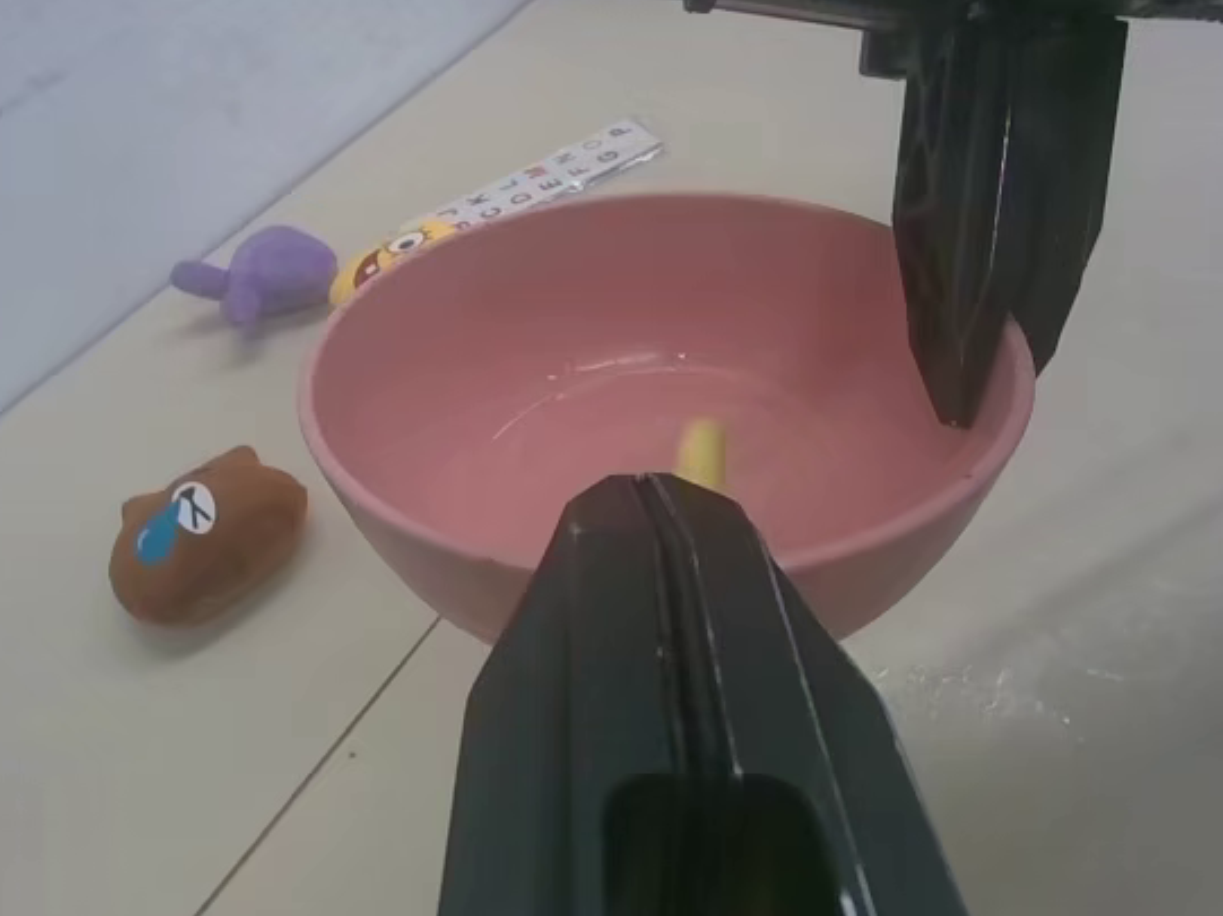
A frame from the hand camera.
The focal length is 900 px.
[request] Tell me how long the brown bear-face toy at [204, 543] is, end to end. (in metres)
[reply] around 0.093m
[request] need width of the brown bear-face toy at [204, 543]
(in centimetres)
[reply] around 6.4cm
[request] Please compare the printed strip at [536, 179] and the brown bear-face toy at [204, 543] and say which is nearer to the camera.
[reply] the brown bear-face toy
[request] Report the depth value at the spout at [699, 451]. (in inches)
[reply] around 7.3in
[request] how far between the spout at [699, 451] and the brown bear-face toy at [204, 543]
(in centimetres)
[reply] around 28.3cm
